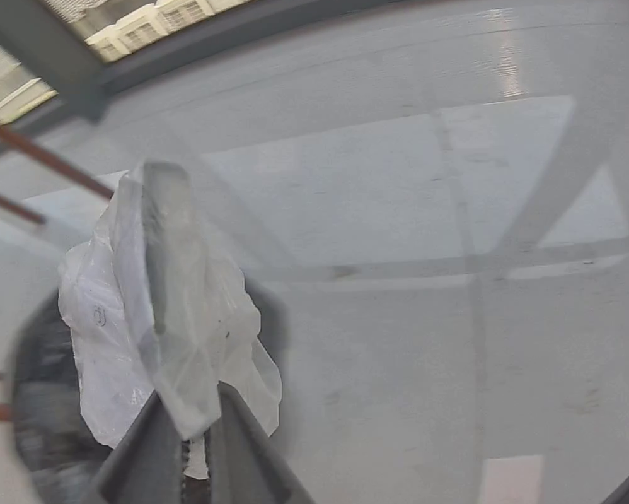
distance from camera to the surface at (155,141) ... 62 cm.
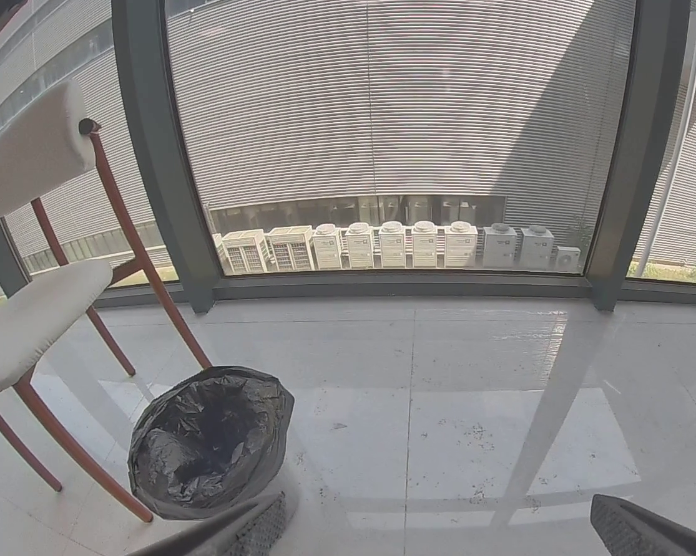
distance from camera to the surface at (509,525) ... 41 cm.
